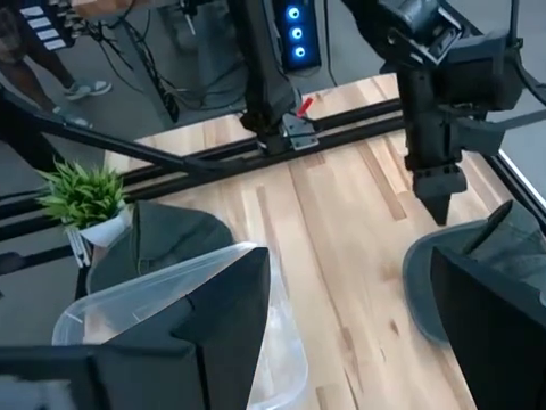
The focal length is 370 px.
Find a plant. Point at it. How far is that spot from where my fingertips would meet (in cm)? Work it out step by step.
Where the fingertips would meet: at (357, 266), depth ≈ 10.9 cm
Plant: at (85, 197), depth ≈ 56.3 cm
Forward = object depth - fingertip depth = 56.3 - 10.9 = 45.4 cm
Right of the fingertips ≈ -37.3 cm
Down from the fingertips ≈ -2.8 cm
Distance = sqrt(forward^2 + right^2 + down^2) = sqrt(45.4^2 + (-37.3)^2 + (-2.8)^2) = 58.8 cm
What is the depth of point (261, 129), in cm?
68.3
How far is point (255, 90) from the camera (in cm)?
61.2
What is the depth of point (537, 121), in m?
1.977
